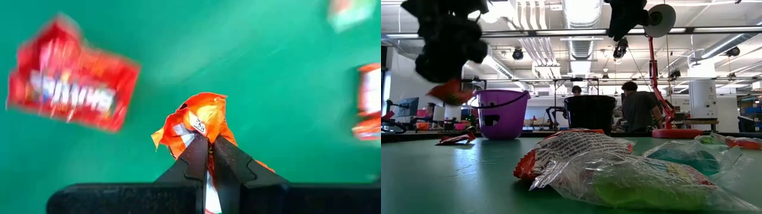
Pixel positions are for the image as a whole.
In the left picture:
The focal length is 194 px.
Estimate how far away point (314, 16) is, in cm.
22.5
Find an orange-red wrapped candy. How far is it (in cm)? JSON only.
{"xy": [199, 121], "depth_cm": 10.1}
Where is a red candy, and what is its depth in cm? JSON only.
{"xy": [71, 83], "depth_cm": 14.3}
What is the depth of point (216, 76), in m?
0.195
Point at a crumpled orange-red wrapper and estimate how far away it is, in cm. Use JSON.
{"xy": [211, 115], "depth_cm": 10.2}
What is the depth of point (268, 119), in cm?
22.8
